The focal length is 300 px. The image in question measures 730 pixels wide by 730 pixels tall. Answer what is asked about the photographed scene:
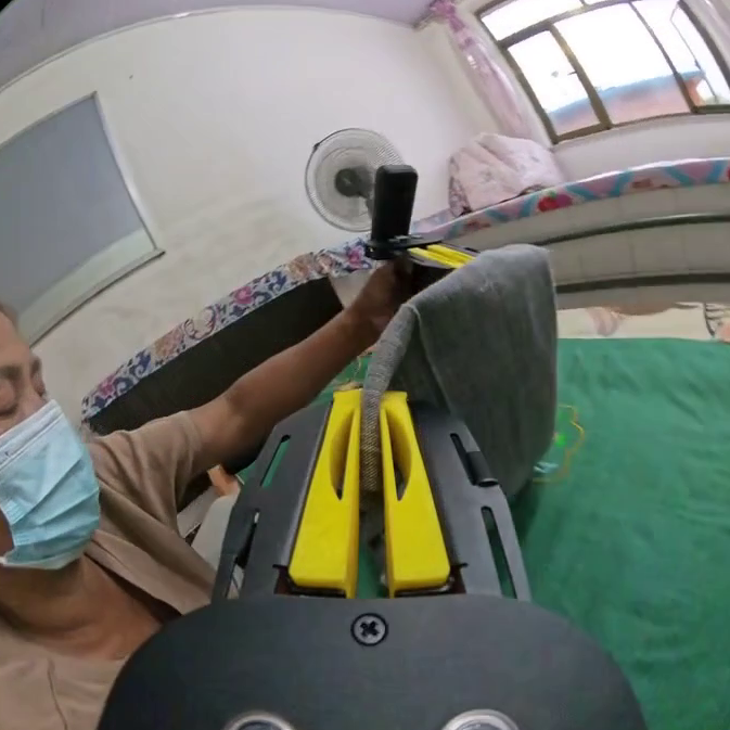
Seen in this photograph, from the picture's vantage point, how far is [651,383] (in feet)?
1.358

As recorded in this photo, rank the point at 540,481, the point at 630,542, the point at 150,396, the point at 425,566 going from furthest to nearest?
the point at 150,396, the point at 540,481, the point at 630,542, the point at 425,566

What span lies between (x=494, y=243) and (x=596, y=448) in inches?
50.03

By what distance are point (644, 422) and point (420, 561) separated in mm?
547

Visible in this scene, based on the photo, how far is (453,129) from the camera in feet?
7.723

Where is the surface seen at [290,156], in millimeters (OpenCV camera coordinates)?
(-463, -1273, 1613)

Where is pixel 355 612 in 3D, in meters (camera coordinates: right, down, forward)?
(-0.002, 0.043, 0.043)

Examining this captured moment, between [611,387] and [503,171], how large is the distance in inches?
86.03

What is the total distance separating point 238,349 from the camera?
4.655 ft

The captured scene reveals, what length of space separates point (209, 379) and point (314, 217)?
109.6 cm

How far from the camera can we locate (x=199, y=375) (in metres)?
1.330

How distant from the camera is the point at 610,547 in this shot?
0.254 meters

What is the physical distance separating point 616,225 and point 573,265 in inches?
11.14

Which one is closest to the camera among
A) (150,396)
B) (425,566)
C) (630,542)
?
(425,566)

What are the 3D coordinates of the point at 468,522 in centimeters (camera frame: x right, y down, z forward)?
(2.5, 3.8, 6.5)

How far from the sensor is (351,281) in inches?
70.18

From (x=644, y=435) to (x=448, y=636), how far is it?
534mm

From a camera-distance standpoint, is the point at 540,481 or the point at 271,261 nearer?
the point at 540,481

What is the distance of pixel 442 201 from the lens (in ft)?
7.534

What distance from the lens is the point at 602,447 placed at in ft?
1.267

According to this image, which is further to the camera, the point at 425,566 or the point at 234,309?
the point at 234,309

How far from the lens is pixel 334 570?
5.7 cm

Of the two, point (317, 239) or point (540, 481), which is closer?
point (540, 481)
